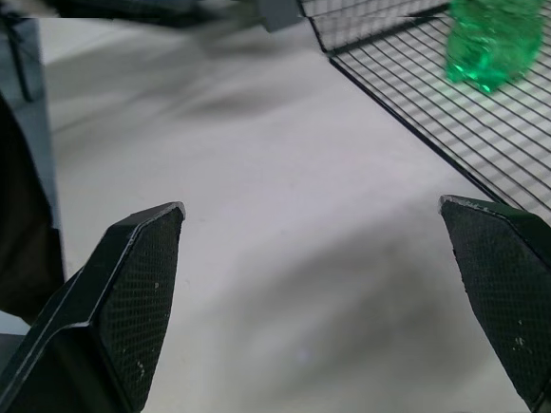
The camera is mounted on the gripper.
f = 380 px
foreground pick, point [272, 148] vs point [433, 190]:
point [433, 190]
closer one (point [276, 190], point [352, 357]):
point [352, 357]
measured depth of point [401, 342] (centimetres):
15.5
measured distance point [278, 330] to point [401, 342] (centimetres):
5.2
excess range of point [401, 178] relative to point [278, 330] (centimetres):
5.3
Euclidean point [401, 178]–point [352, 357] (centimetres):
11.0
